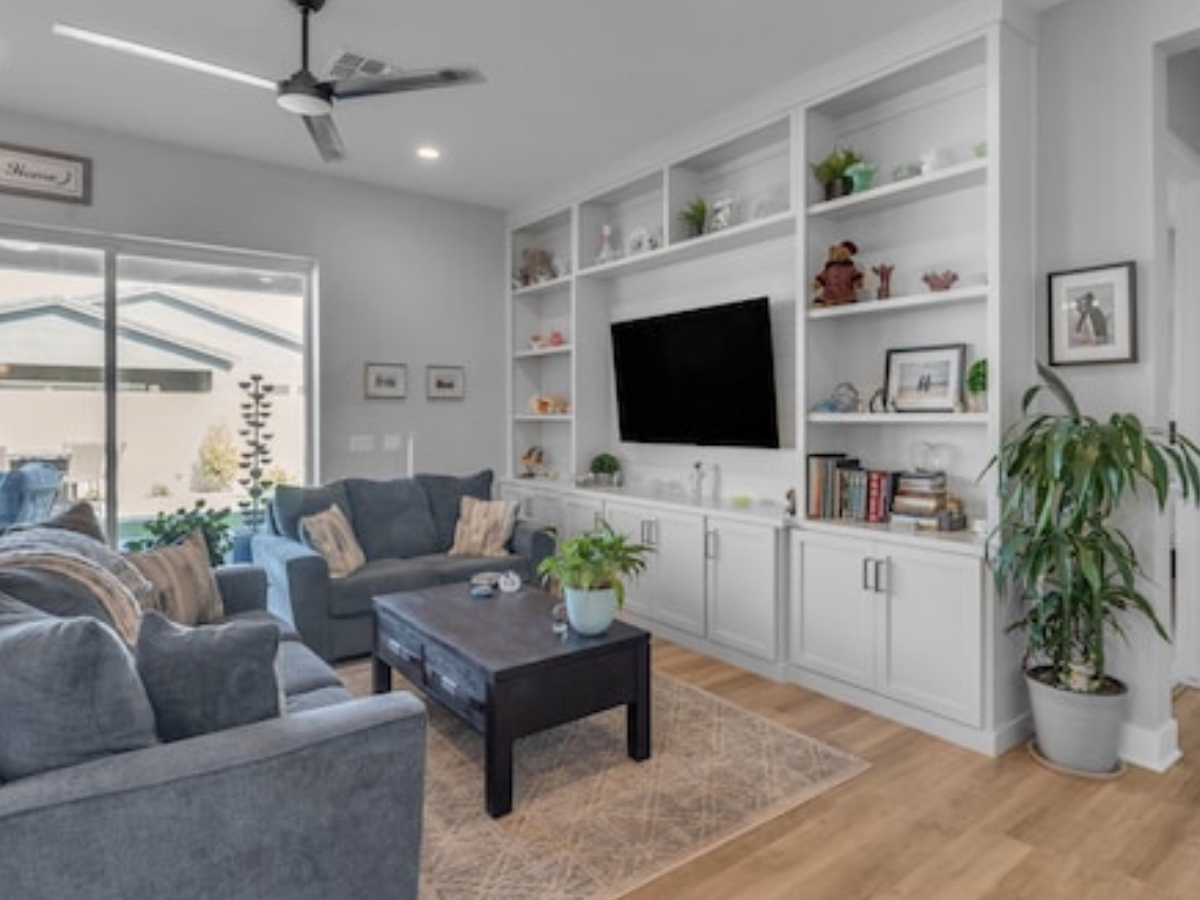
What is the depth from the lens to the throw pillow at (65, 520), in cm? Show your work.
Opposite edges: (34, 524), (104, 541)
True size across the view ≈ 27.8 cm
Size in the image = sqrt((104 - 34)^2 + (541 - 524)^2) = 72 px
Focal length ≈ 760 px
Depth = focal length * true size / size in the image = 760 * 27.8 / 72 = 293.4 cm
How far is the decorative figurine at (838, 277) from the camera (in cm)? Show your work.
Opposite edges: (839, 241), (839, 305)
True size across the view ≈ 30.9 cm
Size in the image = 305 - 241 = 64 px
Depth = focal length * true size / size in the image = 760 * 30.9 / 64 = 366.9 cm
